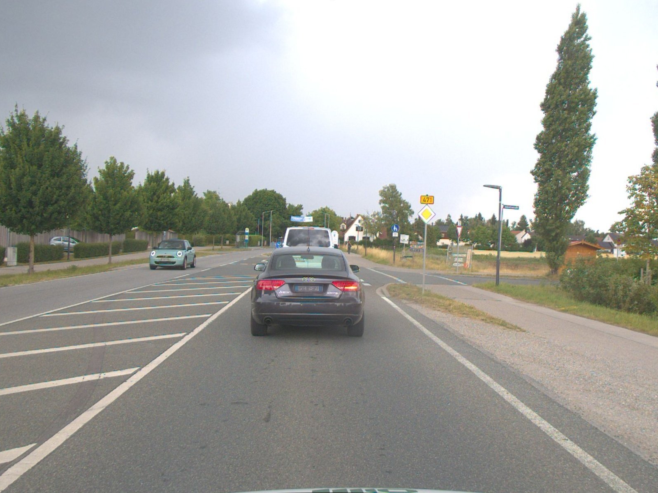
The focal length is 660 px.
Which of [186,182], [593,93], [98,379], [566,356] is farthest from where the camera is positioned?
[186,182]

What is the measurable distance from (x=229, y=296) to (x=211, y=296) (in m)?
0.49

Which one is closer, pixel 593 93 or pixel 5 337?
pixel 5 337

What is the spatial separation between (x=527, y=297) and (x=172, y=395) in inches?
697

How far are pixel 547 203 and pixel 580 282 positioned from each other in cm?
1655

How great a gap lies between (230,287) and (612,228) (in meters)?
15.1

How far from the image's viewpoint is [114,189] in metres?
43.7

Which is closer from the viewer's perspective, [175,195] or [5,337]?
[5,337]

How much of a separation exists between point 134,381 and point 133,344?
2.54 m

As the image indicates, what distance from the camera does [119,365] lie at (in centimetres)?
802

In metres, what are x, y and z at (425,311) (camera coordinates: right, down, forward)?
(2.24, 1.43, 15.37)

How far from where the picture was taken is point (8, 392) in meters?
6.59

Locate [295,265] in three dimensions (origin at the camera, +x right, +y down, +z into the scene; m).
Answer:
(-0.50, 0.28, 10.07)

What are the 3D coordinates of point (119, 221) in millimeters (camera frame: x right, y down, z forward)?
(-13648, -1538, 43191)

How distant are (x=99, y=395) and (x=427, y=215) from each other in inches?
589

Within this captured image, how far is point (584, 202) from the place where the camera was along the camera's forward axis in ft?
128

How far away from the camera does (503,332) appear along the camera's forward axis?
1223 cm

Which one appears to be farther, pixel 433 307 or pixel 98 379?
pixel 433 307

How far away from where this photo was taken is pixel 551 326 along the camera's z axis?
14.5 meters

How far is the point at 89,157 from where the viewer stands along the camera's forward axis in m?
33.4

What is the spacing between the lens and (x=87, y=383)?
23.3 ft

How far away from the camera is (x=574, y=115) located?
128 ft

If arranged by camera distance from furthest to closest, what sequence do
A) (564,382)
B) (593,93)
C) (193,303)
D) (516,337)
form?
(593,93)
(193,303)
(516,337)
(564,382)
